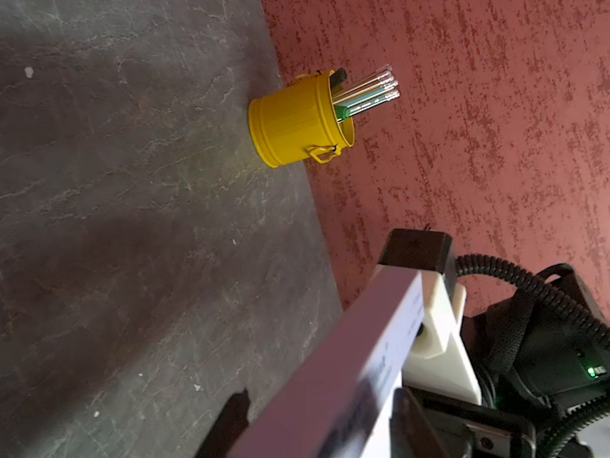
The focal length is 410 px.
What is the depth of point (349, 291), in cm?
76.0
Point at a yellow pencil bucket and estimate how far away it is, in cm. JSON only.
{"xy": [295, 126], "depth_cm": 50.8}
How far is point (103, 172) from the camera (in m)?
0.292
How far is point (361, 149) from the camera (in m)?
0.724
